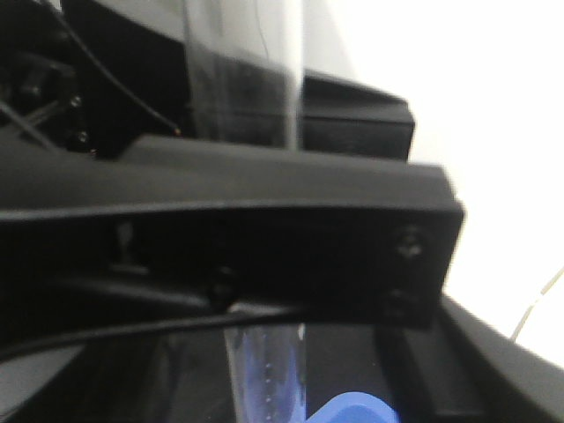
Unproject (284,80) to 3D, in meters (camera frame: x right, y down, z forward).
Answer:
(0.000, -0.024, 0.090)

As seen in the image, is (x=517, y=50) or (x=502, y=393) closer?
(x=502, y=393)

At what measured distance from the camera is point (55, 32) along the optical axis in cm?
15.3

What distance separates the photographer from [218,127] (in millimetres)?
90

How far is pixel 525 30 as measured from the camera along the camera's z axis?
59.0 cm

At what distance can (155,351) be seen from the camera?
3.66 inches

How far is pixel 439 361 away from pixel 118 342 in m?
0.063

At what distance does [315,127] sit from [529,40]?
0.585 meters

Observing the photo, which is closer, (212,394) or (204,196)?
(204,196)

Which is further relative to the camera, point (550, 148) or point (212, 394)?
point (550, 148)

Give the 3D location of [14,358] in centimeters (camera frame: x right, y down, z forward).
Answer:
(-4.3, 2.6, 7.1)

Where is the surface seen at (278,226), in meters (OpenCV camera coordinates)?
(-0.001, 0.004, 0.062)

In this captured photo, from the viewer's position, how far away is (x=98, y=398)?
3.00 inches

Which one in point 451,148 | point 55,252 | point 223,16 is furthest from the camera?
point 451,148

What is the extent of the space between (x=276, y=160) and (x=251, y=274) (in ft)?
0.060

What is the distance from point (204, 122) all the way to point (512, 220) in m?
0.611

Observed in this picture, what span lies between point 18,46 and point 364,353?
0.481 m

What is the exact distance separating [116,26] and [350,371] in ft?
1.522

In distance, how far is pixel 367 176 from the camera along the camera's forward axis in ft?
0.219

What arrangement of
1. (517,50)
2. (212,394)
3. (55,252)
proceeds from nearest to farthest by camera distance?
(55,252) < (212,394) < (517,50)

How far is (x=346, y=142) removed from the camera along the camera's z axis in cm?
14.5

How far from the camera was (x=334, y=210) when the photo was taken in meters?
0.061

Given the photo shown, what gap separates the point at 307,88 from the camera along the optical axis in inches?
5.92
